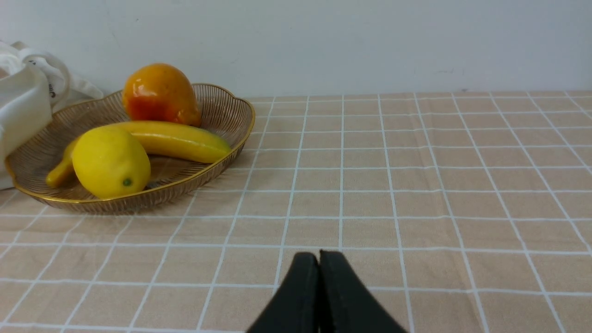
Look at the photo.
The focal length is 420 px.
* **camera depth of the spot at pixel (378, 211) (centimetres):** 38.0
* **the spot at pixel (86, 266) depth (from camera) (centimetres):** 33.9
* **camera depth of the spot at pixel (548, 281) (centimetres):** 31.2
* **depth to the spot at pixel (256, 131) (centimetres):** 51.6
